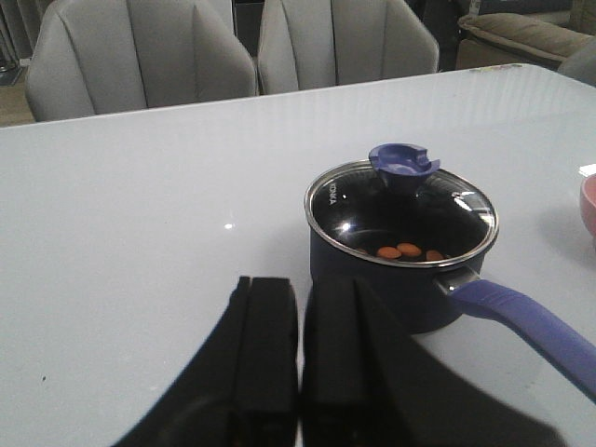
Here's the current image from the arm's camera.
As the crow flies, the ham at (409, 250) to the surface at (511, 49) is one hundred twenty-nine centimetres.
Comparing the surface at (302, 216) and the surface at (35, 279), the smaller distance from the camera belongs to the surface at (35, 279).
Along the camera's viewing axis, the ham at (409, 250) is forty-six centimetres out.
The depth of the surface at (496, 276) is forty-seven centimetres.
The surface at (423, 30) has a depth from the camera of one hundred twelve centimetres.
